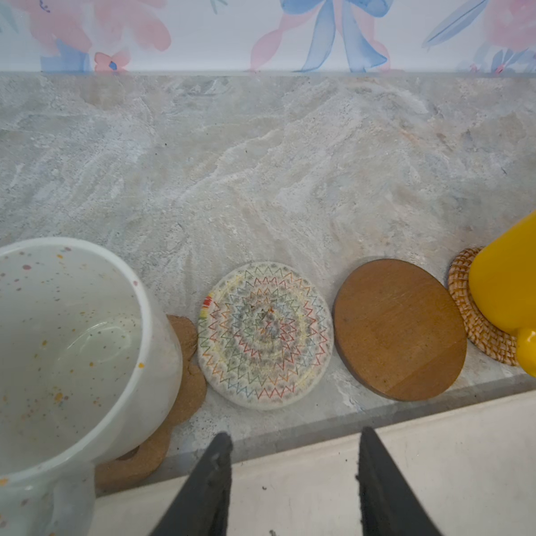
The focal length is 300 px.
fingertip-to-tray at [494, 455] lateral offset ... right: 0.149 m
forward distance from fingertips along the gripper's pointing direction to the tray at [494, 455] ... 0.076 m
